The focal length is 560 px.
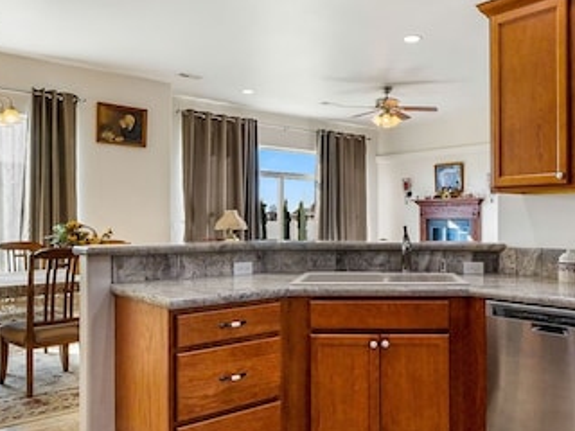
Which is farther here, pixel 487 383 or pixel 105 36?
pixel 105 36

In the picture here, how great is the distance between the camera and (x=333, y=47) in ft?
17.6

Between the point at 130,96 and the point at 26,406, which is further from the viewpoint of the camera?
the point at 130,96

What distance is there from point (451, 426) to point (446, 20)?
3412 millimetres

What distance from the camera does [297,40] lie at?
5189 millimetres

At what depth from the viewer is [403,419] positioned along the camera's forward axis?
2.38 meters

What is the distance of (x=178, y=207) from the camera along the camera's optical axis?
7435 millimetres

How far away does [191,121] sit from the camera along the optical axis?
7438mm

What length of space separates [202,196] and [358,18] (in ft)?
11.8

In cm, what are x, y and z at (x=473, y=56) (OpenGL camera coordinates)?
(189, 161, -543)

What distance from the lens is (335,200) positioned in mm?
8773

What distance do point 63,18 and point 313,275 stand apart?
3277 mm

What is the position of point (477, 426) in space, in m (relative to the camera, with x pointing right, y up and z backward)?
(0.82, -0.91, -2.30)

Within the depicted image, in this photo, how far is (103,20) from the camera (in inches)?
191

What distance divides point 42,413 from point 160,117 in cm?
401

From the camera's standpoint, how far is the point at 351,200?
29.4 ft

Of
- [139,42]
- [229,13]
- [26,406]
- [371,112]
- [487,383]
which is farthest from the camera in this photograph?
[371,112]

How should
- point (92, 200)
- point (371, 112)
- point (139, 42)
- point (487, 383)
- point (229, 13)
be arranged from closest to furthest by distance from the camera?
point (487, 383), point (229, 13), point (139, 42), point (92, 200), point (371, 112)

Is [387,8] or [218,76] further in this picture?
[218,76]

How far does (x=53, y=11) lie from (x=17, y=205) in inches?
83.0

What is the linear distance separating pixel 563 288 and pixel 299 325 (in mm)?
1163

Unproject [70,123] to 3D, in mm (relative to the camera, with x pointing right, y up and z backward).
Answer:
(-2161, 945, -6147)

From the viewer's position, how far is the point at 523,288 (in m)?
2.24
